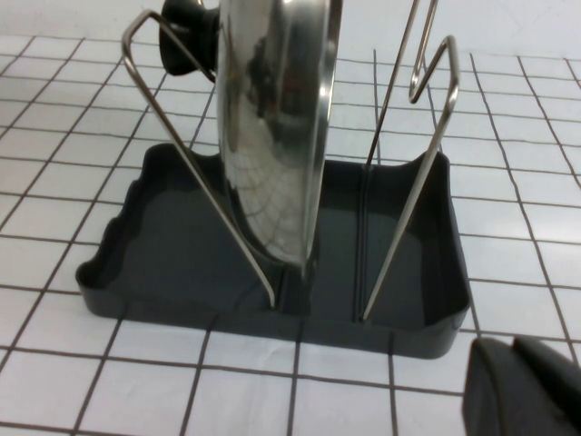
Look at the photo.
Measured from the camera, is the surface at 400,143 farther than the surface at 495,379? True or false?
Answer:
True
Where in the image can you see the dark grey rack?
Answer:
399,263
